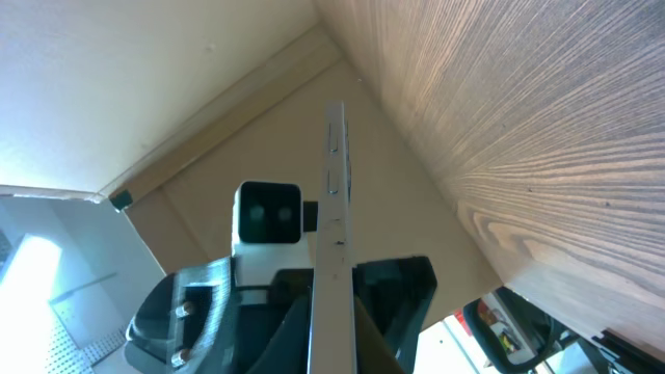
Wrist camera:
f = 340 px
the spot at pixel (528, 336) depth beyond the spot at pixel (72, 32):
101.5 centimetres
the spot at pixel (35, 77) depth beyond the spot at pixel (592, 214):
26.3 centimetres
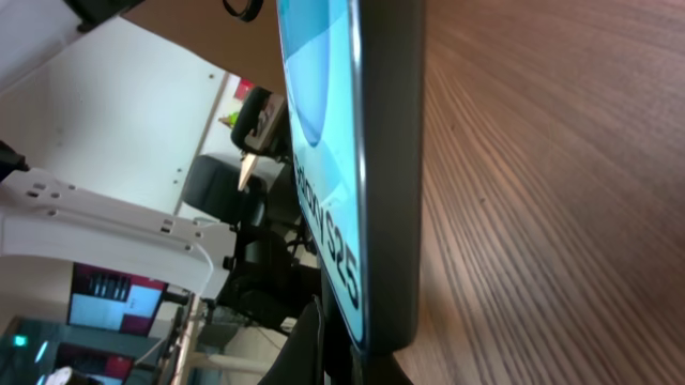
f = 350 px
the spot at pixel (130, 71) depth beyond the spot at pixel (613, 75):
185.8 centimetres
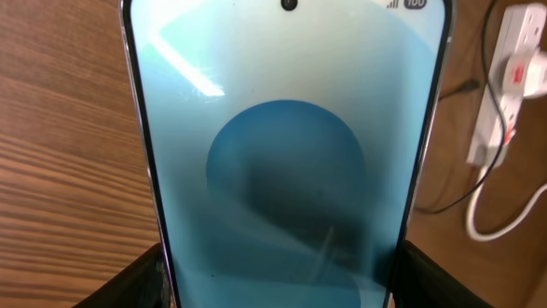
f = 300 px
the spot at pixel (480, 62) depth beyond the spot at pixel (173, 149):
29.3 centimetres
